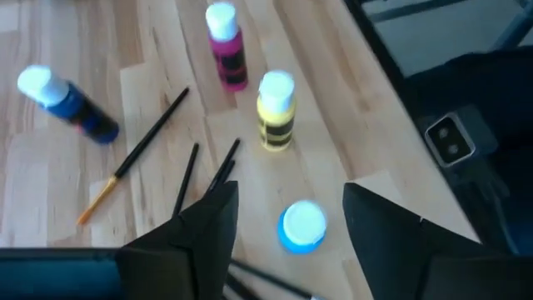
<question>Per the end effector's camera, does it need to go up or down to point at the yellow pot located at (276,110)?</question>
<answer>up</answer>
<question>Per the end effector's camera, does it need to go up or down to point at the pink pot located at (226,50)?</question>
<answer>up</answer>
<question>Per the end effector's camera, does it need to go up or down to point at the blue pot located at (302,225)?</question>
<answer>down</answer>
<question>How far does the yellow pot located at (276,110) sit to either side of the jaws? Measure in centimetres. Positive means right.</question>
<answer>-0.4</answer>
<question>Tell me how much farther the gripper must advance to line up with the yellow pot located at (276,110). Measure in centimetres.</question>
<answer>11.9</answer>
<question>In gripper-forward terms, how far away is the pink pot located at (226,50) from the tips? Measure in centimetres.</question>
<answer>17.9</answer>
